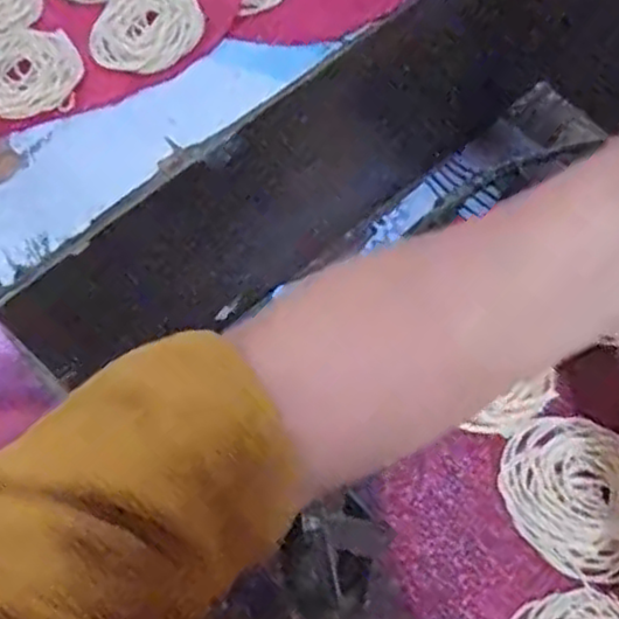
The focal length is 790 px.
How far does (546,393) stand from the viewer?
1.408 ft

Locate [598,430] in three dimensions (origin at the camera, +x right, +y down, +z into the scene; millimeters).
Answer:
(152, 64, 422)

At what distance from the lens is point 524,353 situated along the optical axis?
30.2 centimetres

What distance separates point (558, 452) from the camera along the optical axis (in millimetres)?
419

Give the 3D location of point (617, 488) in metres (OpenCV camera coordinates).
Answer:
(0.158, 0.092, 0.411)

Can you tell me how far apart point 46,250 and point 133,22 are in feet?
0.552

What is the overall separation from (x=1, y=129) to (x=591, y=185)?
1.183 ft

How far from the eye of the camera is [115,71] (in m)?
0.501

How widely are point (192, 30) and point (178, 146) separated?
0.086 meters

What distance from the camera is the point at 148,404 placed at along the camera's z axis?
0.945 feet

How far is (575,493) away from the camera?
411 millimetres

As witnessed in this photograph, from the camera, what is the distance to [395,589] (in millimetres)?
396

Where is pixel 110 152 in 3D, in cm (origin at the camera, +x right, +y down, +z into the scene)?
(-12.0, -9.4, 47.3)

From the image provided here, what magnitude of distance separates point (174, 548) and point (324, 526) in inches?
6.49

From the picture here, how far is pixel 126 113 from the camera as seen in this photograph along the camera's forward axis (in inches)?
19.24

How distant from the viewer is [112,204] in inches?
18.11

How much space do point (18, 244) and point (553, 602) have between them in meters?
0.345
